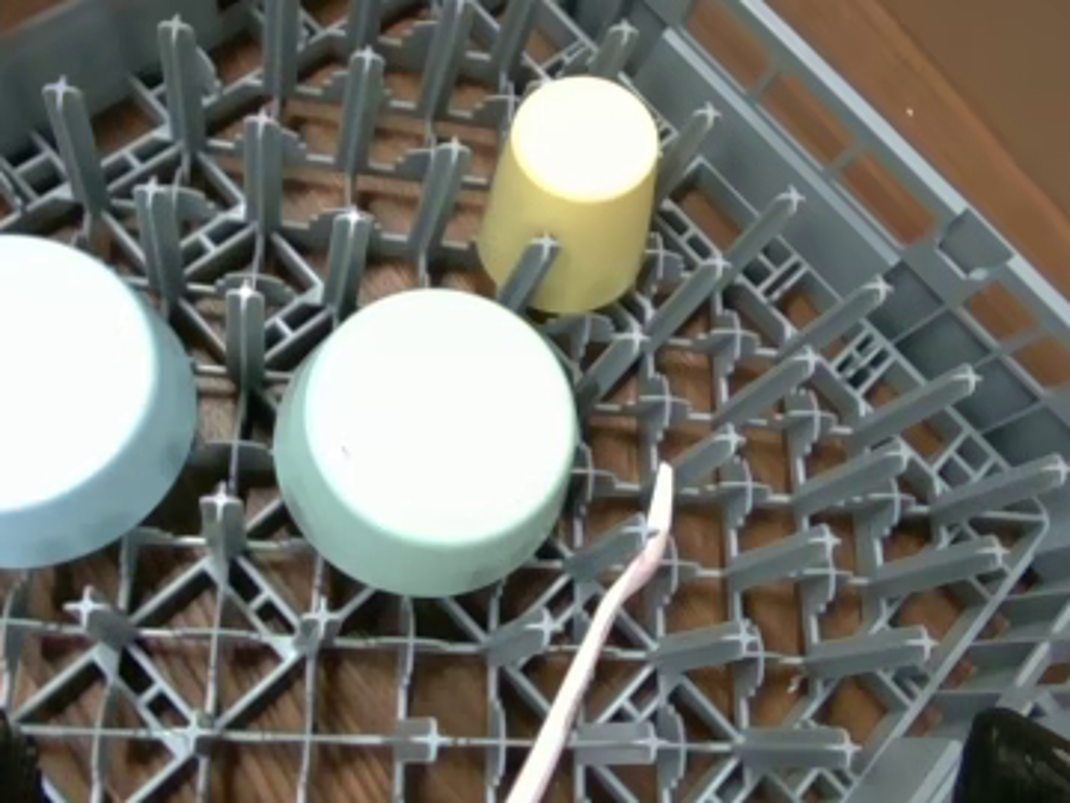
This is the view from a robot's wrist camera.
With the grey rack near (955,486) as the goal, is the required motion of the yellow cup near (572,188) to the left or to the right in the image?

right

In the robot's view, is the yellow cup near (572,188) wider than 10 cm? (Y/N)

N

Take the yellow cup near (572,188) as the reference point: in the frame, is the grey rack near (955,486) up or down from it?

down

